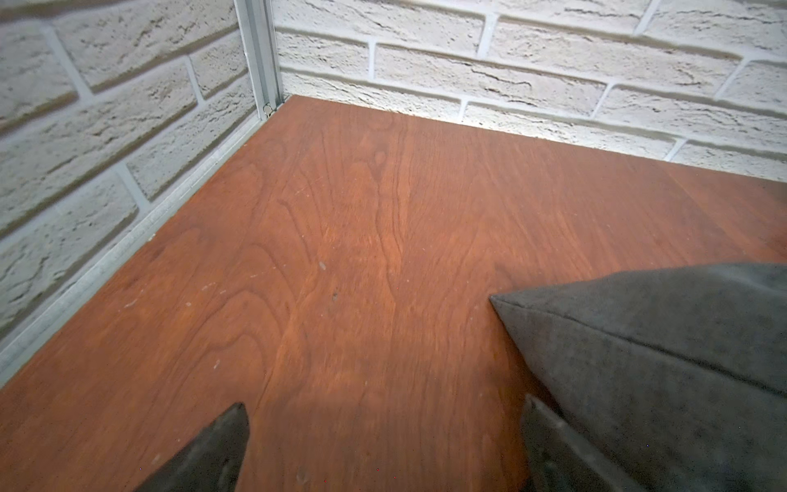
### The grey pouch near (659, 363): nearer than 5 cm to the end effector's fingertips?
no

